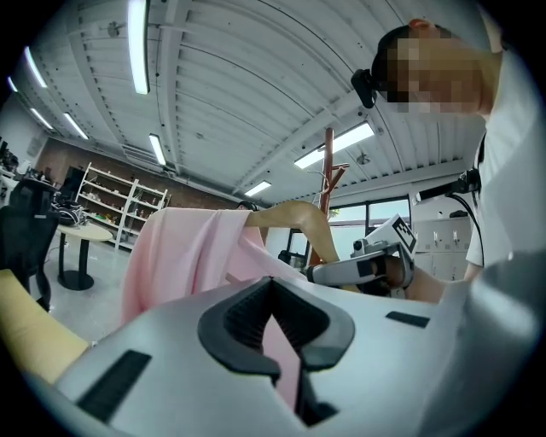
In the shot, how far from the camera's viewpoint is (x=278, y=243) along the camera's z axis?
4676 millimetres

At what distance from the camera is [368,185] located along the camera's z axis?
256.9 cm

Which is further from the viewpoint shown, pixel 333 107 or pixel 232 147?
pixel 232 147

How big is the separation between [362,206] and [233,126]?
3436mm

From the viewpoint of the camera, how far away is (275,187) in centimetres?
397.2

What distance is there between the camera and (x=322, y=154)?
167.3cm

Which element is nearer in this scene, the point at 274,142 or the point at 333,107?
the point at 333,107

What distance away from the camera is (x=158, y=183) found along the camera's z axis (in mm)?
3339

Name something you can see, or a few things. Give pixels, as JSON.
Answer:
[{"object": "pink garment", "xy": [183, 256]}]

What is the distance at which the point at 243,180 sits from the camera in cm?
362.3

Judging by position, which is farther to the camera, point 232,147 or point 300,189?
point 300,189

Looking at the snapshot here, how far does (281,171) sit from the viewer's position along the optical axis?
3.033m

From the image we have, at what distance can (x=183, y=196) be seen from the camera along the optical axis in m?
3.836

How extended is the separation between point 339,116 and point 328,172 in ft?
4.496

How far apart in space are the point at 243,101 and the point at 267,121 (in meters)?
0.461

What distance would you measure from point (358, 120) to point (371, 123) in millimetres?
187

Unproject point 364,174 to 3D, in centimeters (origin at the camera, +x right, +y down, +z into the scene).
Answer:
(196.7, -93.5, 243.3)

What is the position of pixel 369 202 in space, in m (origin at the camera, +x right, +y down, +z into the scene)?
(2.407, -0.366, 2.849)
